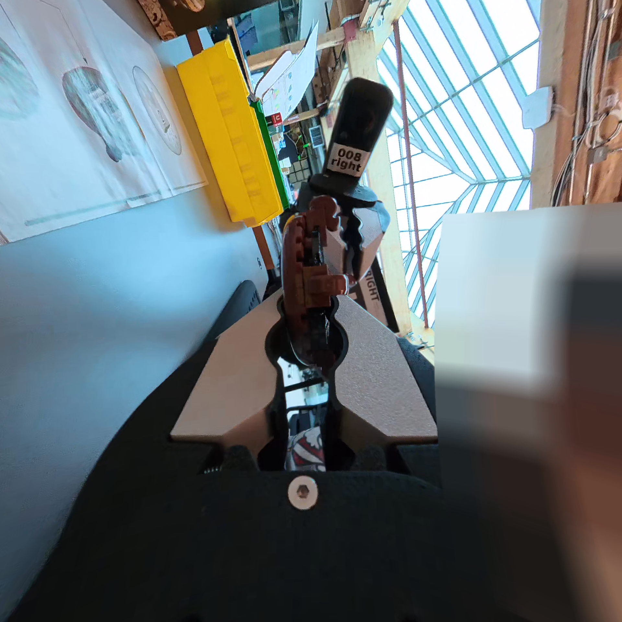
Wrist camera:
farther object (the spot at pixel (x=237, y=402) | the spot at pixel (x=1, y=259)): the spot at pixel (x=1, y=259)
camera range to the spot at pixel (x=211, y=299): 32.5 centimetres
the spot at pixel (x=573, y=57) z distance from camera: 180.3 centimetres
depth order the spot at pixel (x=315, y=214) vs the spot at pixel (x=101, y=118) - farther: the spot at pixel (x=101, y=118)
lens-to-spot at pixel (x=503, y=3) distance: 399.6 centimetres
